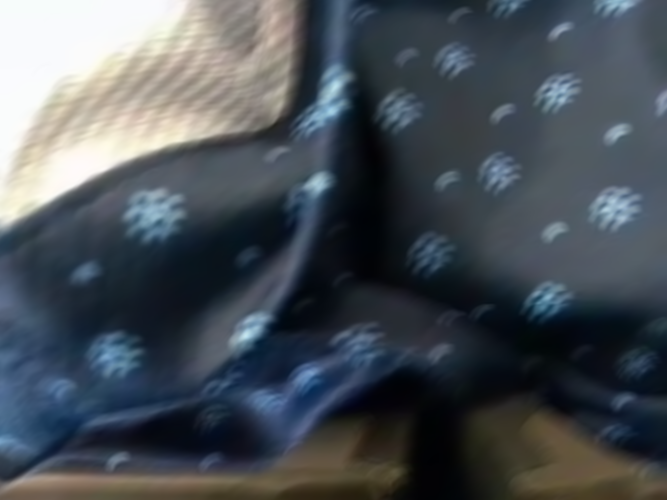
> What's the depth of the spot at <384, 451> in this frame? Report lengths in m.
0.060 m.
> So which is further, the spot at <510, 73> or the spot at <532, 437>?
It's the spot at <510, 73>.
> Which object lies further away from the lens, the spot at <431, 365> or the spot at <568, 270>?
It's the spot at <568, 270>.
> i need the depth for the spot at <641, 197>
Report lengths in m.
I'd estimate 0.102 m.
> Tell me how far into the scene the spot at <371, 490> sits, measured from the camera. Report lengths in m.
The camera is 0.034 m from the spot at <371, 490>.
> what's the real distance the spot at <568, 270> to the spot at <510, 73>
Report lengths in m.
About 0.044 m apart.
